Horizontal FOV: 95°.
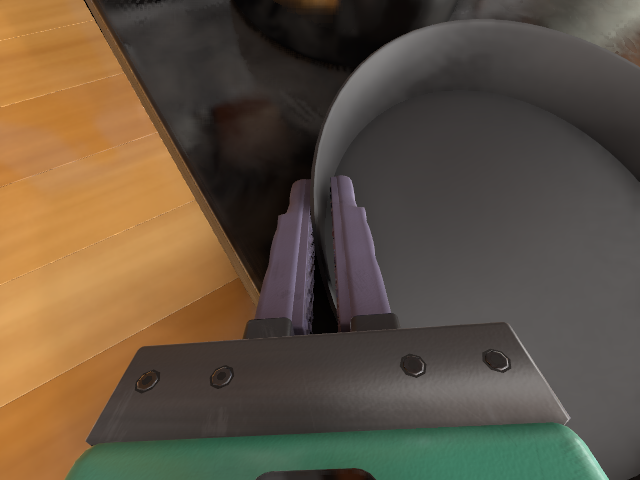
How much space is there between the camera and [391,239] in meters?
0.18

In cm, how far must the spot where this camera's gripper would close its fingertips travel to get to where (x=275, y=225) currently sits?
3.6

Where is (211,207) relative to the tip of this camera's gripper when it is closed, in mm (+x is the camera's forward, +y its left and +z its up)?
(12, 67, -8)

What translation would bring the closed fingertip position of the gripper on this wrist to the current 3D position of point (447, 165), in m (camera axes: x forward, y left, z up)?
(0.042, -0.088, 0.025)

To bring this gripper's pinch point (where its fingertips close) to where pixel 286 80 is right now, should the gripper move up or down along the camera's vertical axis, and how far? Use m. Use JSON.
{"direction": "up", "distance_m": 0.091}

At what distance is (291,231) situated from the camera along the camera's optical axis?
118mm

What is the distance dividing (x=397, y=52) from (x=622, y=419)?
246mm

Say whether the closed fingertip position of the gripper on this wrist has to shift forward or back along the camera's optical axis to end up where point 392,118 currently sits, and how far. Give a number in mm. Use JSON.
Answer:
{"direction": "forward", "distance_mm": 49}

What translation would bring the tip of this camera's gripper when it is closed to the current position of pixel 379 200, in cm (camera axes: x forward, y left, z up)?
(2.3, -3.6, -0.2)

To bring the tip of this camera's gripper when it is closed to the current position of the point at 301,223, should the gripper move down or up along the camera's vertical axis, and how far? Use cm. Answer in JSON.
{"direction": "down", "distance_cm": 2.0}

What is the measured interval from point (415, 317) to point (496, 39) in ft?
0.66

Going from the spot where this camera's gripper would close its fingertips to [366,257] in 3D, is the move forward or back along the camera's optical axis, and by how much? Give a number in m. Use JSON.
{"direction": "back", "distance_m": 0.066}

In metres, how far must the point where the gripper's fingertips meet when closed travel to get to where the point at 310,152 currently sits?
0.05

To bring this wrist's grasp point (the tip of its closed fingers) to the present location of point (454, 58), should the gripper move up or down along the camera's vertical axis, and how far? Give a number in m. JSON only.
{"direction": "up", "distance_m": 0.103}

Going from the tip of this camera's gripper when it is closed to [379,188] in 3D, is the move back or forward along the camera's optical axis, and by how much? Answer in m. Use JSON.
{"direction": "forward", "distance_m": 0.026}

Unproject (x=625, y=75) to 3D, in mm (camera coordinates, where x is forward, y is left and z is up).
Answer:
(210, -216, 116)

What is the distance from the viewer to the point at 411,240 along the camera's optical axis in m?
0.18

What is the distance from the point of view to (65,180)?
16.9 centimetres

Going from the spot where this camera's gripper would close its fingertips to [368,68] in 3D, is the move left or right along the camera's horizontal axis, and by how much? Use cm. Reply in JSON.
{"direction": "right", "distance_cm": 2.6}

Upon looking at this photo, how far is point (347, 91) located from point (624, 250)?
219 mm
